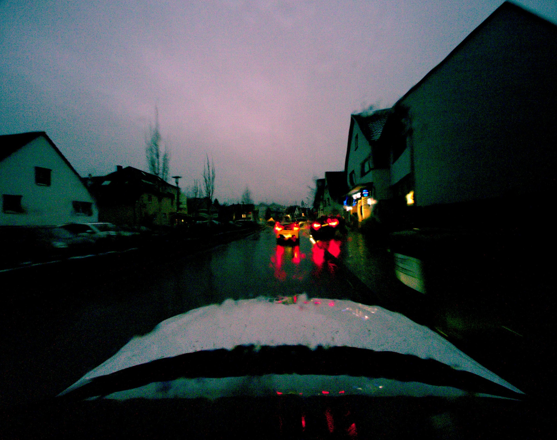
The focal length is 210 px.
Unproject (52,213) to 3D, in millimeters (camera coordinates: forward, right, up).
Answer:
(17673, -19500, 475)

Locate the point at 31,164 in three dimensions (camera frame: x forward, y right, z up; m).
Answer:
(16.48, -19.83, 4.23)

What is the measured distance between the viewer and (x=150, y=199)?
33266 millimetres

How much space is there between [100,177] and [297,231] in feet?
123

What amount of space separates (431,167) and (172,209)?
132 feet

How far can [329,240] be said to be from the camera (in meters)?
14.4

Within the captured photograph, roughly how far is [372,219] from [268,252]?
21.0 ft

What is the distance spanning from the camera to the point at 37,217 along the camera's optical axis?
1663 cm

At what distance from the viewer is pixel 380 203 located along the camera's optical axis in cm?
1435

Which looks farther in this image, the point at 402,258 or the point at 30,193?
the point at 30,193

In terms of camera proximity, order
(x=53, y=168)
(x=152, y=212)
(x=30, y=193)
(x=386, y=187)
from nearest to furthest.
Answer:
1. (x=386, y=187)
2. (x=30, y=193)
3. (x=53, y=168)
4. (x=152, y=212)

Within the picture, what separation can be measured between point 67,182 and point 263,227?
91.9 feet

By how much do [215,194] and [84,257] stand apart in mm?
11517

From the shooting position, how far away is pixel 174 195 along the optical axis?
14262 mm

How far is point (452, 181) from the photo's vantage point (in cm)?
912

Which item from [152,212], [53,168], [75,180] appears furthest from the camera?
[152,212]

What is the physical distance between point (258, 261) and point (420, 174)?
8.11 m

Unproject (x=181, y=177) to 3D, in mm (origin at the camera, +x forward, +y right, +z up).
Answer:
(14255, -6915, 2781)

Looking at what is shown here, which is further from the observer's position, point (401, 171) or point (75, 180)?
point (75, 180)

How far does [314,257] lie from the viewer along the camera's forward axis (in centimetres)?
855

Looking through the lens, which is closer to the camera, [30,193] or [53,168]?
[30,193]

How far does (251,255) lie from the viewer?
29.4 feet

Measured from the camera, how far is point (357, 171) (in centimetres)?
1886
